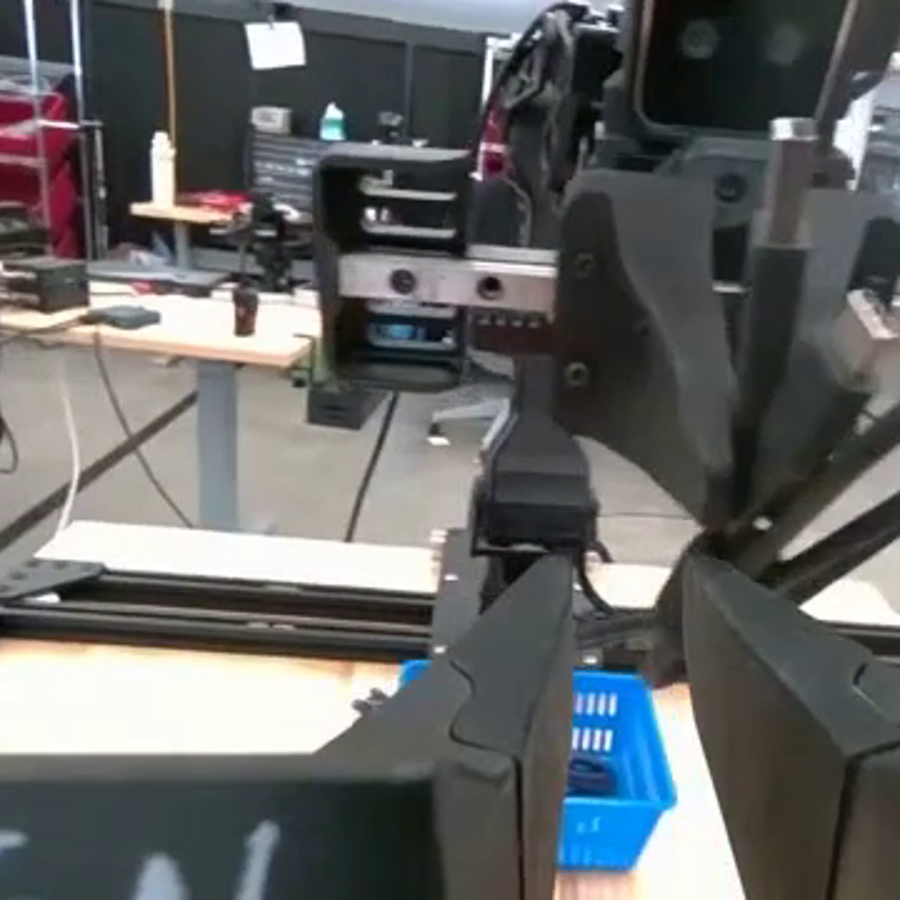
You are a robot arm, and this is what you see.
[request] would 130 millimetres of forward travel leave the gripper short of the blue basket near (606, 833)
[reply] Yes
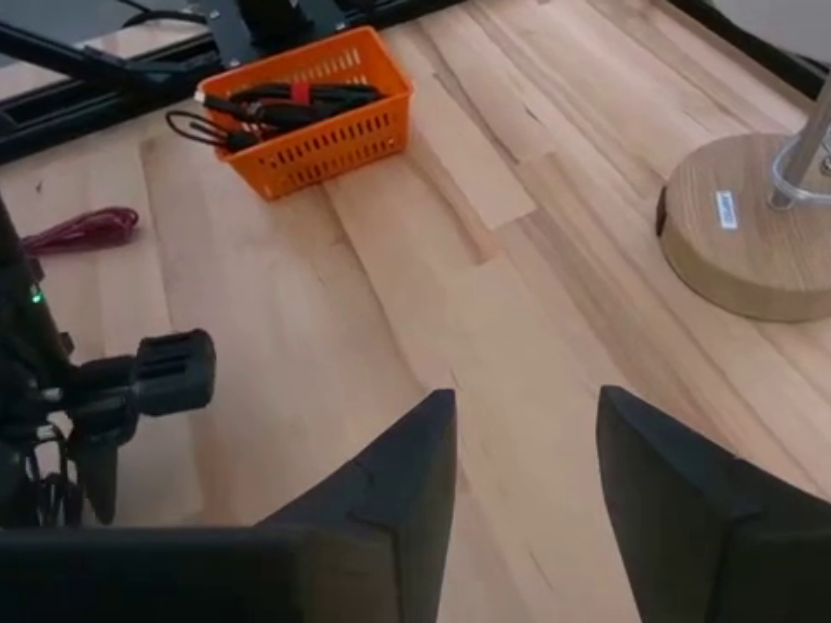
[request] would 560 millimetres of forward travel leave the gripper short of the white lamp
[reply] No
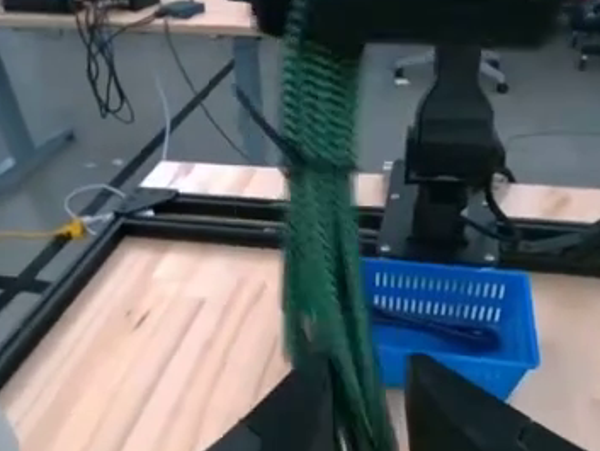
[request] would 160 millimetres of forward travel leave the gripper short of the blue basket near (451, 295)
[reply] Yes
